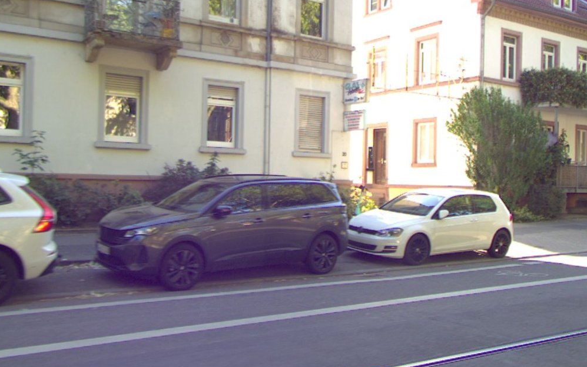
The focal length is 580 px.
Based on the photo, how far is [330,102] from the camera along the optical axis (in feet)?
60.9

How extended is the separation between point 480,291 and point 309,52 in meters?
11.4

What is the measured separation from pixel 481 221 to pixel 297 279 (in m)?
5.59

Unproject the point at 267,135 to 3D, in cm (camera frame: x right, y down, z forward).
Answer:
(-79, -138, 1718)

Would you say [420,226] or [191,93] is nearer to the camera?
[420,226]

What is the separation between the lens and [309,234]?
10335mm

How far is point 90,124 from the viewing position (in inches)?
564

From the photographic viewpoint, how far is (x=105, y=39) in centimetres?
1435

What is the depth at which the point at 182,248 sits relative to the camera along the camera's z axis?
864 centimetres

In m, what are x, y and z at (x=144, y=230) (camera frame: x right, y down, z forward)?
(-2.22, 0.67, 8.49)

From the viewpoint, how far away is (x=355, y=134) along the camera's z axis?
28.2 m

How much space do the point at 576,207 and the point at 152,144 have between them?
1901 centimetres

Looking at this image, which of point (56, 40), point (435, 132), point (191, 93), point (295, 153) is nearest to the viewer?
point (56, 40)

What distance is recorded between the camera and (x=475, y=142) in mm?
22495

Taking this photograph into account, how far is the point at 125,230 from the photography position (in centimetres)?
839

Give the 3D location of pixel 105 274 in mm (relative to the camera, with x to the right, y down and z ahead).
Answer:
(-2928, 1349, 8871)

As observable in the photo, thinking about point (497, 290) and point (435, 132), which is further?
point (435, 132)

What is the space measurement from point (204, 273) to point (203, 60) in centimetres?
817

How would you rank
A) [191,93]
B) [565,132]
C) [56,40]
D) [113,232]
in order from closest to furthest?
[113,232] → [56,40] → [191,93] → [565,132]

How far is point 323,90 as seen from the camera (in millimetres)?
18374

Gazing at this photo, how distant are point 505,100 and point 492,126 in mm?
1443

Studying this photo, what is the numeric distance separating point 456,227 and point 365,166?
614 inches

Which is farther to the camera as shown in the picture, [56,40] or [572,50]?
[572,50]
